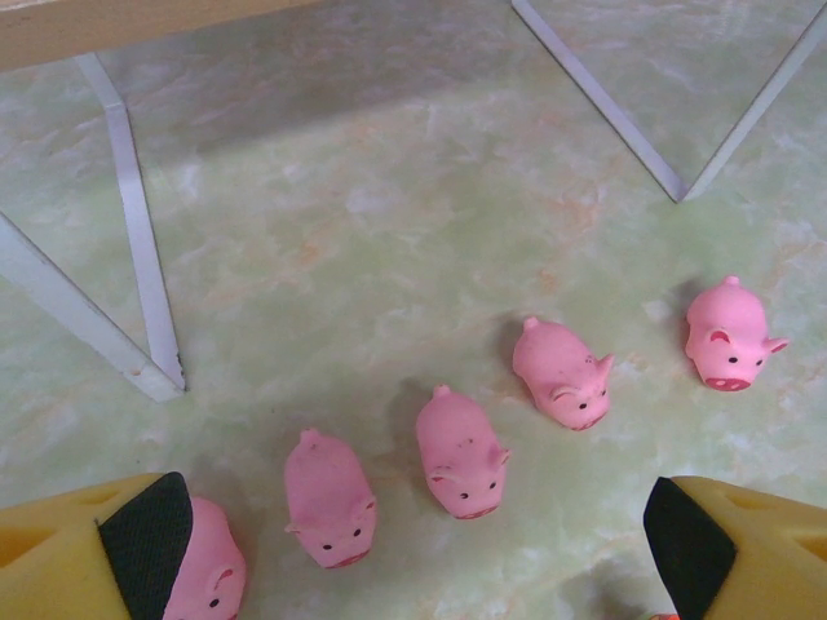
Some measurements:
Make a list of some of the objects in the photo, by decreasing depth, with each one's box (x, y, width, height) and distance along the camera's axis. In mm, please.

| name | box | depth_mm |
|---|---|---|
| white metal frame | [512, 0, 315, 203] | 287 |
| pink pig toy | [685, 275, 105, 116] | 213 |
| pink pig toy | [513, 316, 101, 114] | 204 |
| white metal frame | [0, 54, 186, 348] | 198 |
| pink pig toy | [416, 385, 94, 134] | 188 |
| pink pig toy | [284, 429, 93, 139] | 180 |
| pink pig toy | [163, 497, 83, 123] | 166 |

